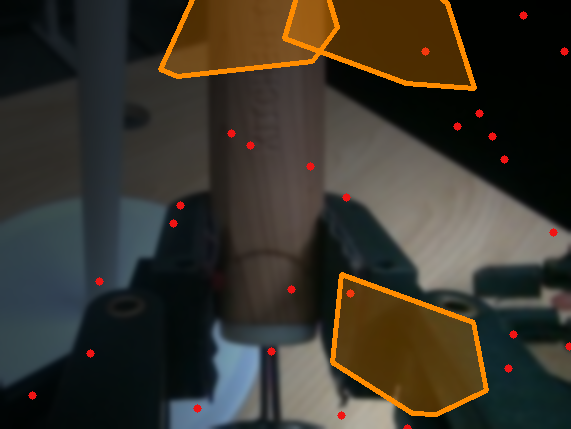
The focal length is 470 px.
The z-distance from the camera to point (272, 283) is nine centimetres.
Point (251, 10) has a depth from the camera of nine centimetres.
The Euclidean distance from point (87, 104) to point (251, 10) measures fourteen centimetres.
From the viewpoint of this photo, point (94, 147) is twenty-one centimetres away.
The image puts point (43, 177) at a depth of thirty-six centimetres.
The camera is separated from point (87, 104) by twenty centimetres.
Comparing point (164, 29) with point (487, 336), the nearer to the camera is point (487, 336).
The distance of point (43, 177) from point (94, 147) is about eighteen centimetres.
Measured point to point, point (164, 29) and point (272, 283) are one hundred eighty-nine centimetres apart.
